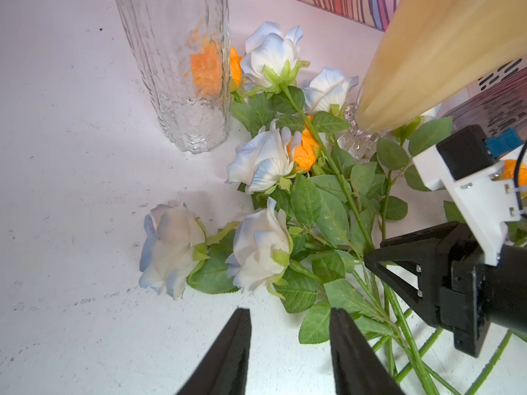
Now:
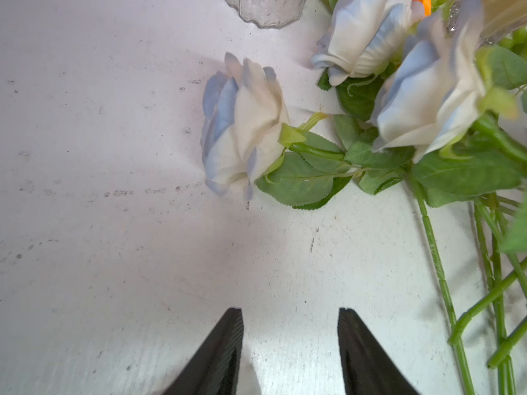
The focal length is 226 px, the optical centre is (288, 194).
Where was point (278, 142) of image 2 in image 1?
[192, 260]
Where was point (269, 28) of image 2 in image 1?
[201, 152]
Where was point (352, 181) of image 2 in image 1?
hidden
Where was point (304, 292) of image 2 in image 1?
hidden
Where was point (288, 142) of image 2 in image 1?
[197, 258]
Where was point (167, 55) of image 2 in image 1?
[123, 189]
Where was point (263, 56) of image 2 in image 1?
[197, 175]
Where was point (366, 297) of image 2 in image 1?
[278, 356]
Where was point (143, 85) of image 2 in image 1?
[104, 215]
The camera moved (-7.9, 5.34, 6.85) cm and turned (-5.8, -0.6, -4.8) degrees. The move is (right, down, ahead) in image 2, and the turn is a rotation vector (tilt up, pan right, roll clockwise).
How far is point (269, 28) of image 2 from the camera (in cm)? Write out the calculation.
Same point in image 1: (201, 152)
Lens distortion: small, but non-square pixels can throw off triangulation
Depth ≈ 19.5 cm
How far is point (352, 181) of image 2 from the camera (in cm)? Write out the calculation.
Same point in image 1: hidden, so can't triangulate
Depth ≈ 18.8 cm
